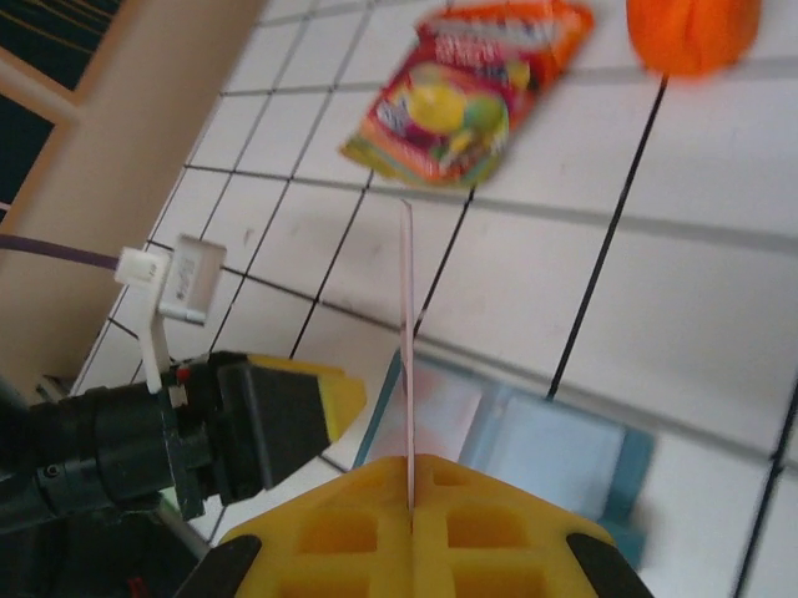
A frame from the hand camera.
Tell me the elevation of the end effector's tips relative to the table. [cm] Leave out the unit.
18.2
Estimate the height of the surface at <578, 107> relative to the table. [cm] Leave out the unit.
0.0
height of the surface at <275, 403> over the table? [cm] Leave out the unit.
10.3
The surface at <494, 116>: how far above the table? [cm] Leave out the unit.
3.4
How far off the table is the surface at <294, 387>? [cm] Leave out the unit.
9.7
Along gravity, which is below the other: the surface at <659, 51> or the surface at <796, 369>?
surface at <796, 369>
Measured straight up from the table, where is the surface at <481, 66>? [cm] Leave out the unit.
4.3
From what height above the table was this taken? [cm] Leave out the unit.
26.7
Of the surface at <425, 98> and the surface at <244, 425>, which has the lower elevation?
surface at <425, 98>
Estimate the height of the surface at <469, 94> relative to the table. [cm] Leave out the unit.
4.3
